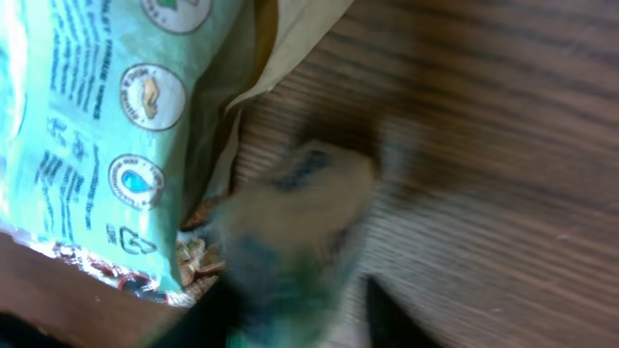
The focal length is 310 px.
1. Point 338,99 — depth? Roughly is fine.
10 cm
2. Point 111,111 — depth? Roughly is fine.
6 cm
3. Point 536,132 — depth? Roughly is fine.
8 cm
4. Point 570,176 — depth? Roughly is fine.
9 cm
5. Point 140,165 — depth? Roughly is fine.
7 cm
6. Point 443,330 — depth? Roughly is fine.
13 cm
